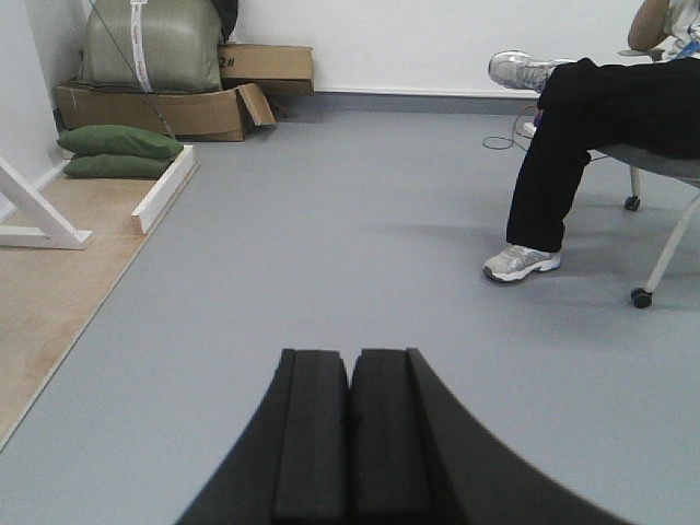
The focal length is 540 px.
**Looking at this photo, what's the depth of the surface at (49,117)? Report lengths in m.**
~2.25 m

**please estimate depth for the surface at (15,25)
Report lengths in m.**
~2.00 m

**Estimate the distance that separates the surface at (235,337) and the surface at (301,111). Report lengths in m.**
~1.94 m

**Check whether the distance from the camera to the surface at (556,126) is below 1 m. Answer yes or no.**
no

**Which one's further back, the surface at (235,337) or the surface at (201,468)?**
the surface at (235,337)

